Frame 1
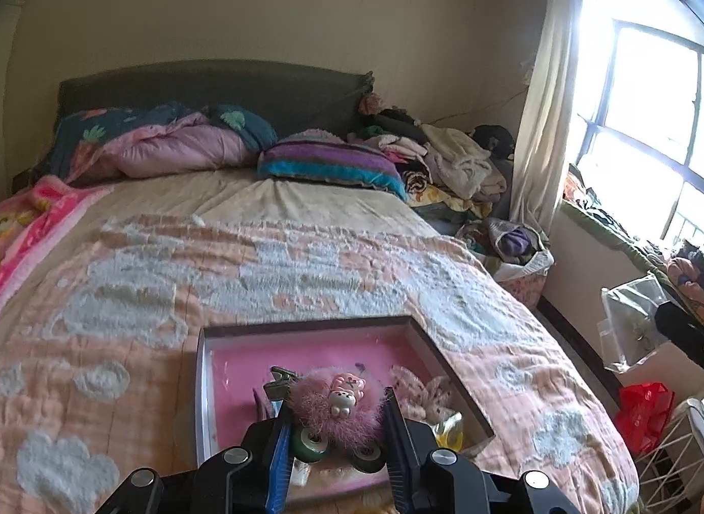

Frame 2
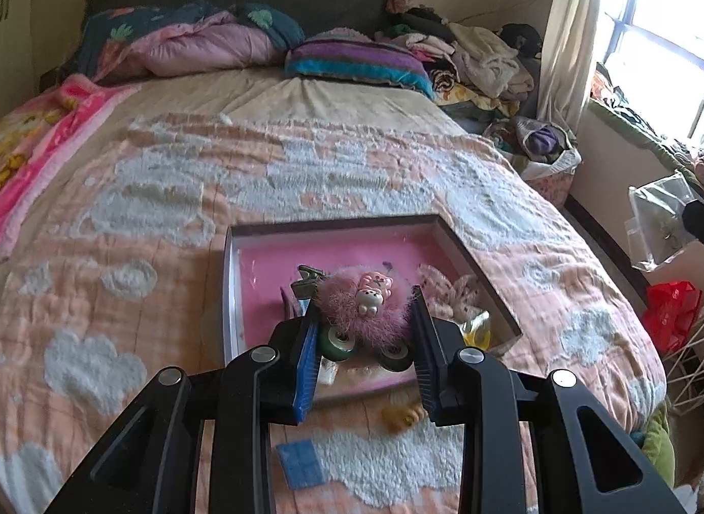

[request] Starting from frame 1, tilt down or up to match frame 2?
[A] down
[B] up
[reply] [A]
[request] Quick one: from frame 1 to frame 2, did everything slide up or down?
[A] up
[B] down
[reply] [A]
